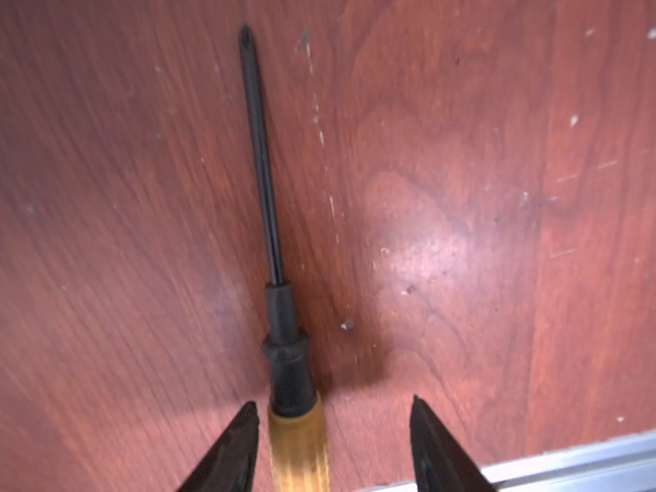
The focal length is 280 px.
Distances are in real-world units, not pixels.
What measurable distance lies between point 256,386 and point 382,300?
0.193 ft

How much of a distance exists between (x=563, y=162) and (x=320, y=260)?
0.084 meters

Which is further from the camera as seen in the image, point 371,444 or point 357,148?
point 371,444

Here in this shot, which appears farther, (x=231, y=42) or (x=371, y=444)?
(x=371, y=444)

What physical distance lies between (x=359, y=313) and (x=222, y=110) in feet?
0.245

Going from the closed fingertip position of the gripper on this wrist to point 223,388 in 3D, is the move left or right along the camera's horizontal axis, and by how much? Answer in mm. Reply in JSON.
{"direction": "left", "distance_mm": 44}

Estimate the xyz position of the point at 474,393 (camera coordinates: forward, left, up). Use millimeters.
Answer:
(115, -63, -59)

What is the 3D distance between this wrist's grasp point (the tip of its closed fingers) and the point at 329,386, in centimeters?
1.6

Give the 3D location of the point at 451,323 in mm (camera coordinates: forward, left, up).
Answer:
(103, -47, -28)

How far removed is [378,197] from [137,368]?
0.106m

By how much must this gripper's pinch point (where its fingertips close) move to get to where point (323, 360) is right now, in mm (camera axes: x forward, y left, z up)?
(12, 5, 10)

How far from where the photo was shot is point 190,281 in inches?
3.72

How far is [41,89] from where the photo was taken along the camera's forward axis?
0.252 feet

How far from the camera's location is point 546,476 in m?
0.135

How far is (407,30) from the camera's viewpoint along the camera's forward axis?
7.4 cm

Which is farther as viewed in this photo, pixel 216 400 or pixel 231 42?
pixel 216 400

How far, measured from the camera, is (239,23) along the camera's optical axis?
0.240 feet

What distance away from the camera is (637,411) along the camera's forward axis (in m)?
0.123

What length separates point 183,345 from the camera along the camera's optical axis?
0.335 feet

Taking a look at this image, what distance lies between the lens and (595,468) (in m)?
0.135

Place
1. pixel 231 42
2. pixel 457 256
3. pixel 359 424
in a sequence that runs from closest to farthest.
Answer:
pixel 231 42 → pixel 457 256 → pixel 359 424

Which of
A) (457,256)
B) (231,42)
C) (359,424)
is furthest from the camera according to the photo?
(359,424)

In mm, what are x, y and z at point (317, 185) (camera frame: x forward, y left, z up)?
(86, 3, 18)

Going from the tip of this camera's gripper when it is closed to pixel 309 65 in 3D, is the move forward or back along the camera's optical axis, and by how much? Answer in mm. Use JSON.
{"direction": "back", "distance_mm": 18}

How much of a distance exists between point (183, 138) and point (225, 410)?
96mm

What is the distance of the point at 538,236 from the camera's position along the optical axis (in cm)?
9.4
